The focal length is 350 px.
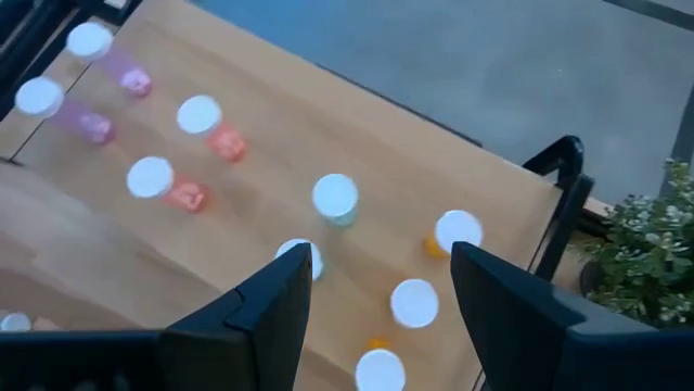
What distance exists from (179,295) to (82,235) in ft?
0.47

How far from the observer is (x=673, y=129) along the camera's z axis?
4.437 ft

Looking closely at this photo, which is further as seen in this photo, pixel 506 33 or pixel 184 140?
pixel 506 33

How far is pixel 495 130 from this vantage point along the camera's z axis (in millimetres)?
1343

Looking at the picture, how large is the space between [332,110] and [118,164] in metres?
0.18

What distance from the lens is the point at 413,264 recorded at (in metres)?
0.26

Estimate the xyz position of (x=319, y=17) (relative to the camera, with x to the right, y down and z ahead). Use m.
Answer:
(-0.143, -0.741, 1.457)

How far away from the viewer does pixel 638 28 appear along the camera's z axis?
145.6 cm

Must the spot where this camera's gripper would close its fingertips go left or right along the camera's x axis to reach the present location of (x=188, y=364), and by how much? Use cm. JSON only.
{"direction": "left", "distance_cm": 2.9}

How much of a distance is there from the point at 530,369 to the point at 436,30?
158.1cm

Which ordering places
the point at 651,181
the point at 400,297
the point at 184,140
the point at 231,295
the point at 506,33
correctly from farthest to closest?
the point at 506,33, the point at 651,181, the point at 184,140, the point at 400,297, the point at 231,295

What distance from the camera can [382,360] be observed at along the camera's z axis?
18.9cm

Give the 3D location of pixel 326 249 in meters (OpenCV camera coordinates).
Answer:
(-0.020, 0.040, 0.264)

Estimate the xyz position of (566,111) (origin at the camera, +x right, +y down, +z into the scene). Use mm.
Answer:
(834, -333, 1367)

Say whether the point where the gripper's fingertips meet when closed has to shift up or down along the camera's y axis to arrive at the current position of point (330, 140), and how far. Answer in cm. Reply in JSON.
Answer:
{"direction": "up", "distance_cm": 6.3}

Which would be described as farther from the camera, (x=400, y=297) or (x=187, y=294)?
(x=187, y=294)

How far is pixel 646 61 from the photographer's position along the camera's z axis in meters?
1.42

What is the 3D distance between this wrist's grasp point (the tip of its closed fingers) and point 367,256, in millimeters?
156

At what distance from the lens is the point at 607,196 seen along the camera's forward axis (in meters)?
1.29

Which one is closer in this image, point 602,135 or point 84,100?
point 84,100

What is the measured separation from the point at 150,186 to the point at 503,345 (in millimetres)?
215

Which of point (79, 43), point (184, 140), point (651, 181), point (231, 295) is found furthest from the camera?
point (651, 181)

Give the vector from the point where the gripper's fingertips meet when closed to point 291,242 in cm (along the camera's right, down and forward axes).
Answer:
(-4.7, 0.8, 9.6)

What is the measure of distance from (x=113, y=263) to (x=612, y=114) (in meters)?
1.66

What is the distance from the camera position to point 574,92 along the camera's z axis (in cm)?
138.6

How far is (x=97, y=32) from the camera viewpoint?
9.45 inches

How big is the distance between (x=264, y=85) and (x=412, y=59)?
124.9cm
